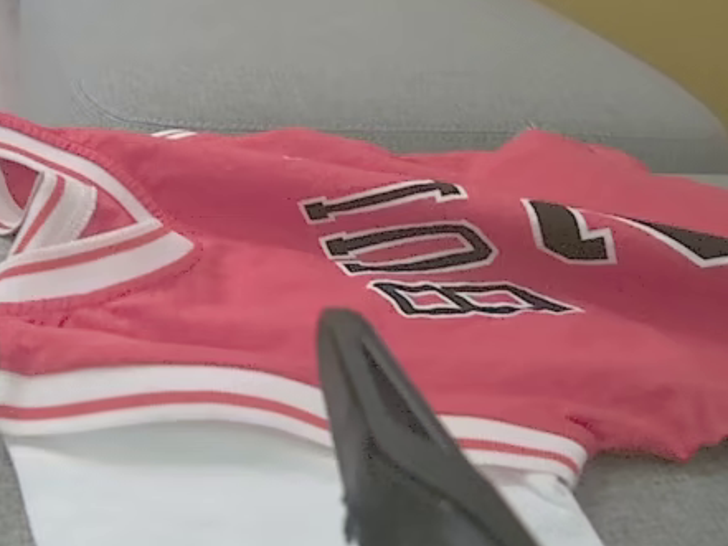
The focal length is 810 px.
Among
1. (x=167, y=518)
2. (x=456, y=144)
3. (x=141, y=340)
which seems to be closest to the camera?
(x=167, y=518)

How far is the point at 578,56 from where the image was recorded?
0.740 metres

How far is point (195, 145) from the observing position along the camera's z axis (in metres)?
0.328

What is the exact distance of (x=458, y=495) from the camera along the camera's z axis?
0.080m

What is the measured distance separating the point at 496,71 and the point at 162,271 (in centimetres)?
46.4

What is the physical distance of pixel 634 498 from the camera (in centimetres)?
24.3

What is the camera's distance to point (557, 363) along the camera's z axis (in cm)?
26.6

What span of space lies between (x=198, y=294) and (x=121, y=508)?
3.71 inches

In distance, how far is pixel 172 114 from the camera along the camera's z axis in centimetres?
54.2

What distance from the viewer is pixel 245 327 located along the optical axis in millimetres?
254

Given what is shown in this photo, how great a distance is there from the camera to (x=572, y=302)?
0.313 m

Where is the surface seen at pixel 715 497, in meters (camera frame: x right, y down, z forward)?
(0.094, 0.062, 0.252)

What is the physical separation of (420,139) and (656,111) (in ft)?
0.698

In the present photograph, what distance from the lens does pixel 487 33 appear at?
73.0 cm

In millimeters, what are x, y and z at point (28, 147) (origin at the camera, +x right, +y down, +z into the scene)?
(-137, -53, 315)

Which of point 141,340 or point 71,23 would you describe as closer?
point 141,340

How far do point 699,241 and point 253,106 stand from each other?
0.328 m

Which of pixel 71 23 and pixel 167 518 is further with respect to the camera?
pixel 71 23

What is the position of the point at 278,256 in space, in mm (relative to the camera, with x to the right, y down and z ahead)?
(-32, -6, 309)

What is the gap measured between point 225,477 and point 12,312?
86mm

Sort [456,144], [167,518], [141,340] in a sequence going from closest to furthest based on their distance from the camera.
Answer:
1. [167,518]
2. [141,340]
3. [456,144]

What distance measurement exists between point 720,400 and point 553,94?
0.439 m
